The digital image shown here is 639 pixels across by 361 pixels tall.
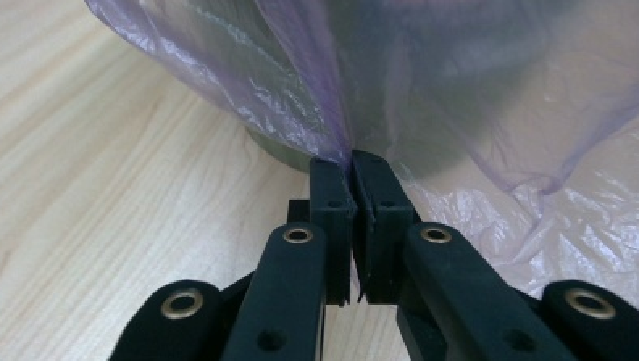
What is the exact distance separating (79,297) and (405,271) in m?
0.14

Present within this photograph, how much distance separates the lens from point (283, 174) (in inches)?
7.09

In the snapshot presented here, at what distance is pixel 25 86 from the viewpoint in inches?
9.04

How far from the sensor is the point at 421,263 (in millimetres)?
69

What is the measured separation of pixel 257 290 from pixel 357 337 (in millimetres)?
91

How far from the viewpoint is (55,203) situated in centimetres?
17.7

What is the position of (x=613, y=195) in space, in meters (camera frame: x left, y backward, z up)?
(-0.138, -0.163, -0.007)

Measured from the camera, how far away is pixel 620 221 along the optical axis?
154 mm

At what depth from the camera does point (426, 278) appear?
0.07 meters

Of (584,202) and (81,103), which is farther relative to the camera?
(81,103)

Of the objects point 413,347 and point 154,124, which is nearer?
point 413,347

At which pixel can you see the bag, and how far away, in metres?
(329,121), 0.115 metres

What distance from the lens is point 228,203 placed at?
0.17 m

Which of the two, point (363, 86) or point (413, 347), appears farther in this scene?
point (363, 86)

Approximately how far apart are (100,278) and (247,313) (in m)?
0.13

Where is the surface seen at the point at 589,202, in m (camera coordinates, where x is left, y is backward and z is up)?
(-0.126, -0.163, -0.010)

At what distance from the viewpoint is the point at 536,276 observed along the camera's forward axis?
0.14 meters

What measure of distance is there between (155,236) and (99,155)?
6.8 centimetres
